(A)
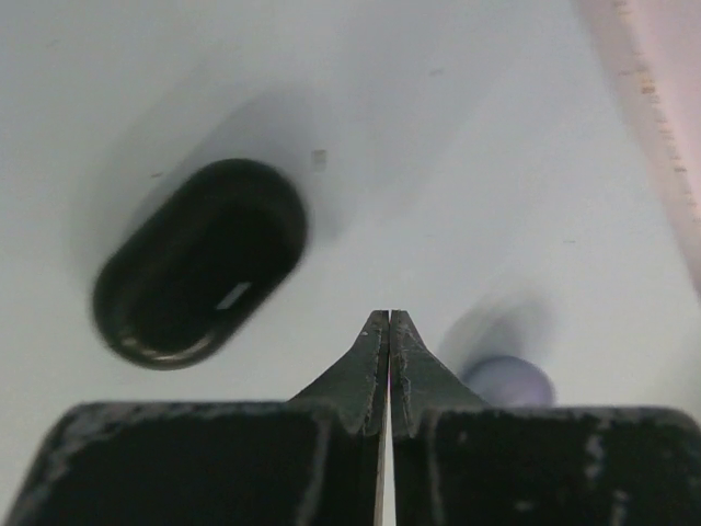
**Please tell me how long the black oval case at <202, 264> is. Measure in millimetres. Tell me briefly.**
66 mm, roughly.

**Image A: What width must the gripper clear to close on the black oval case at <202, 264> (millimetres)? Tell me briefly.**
Roughly 38 mm.

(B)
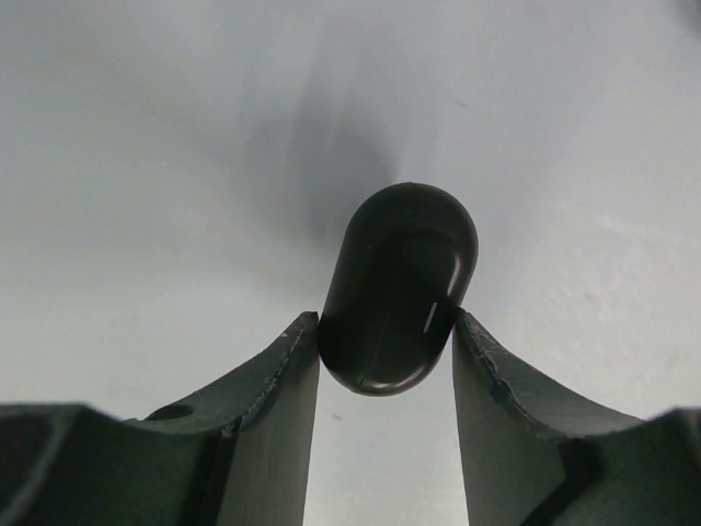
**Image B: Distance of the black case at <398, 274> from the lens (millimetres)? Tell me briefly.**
Looks like 128 mm.

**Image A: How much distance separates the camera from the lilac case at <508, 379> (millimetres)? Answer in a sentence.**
It's 195 mm away.

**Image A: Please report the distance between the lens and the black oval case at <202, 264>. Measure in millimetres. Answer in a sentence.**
I'd estimate 128 mm.

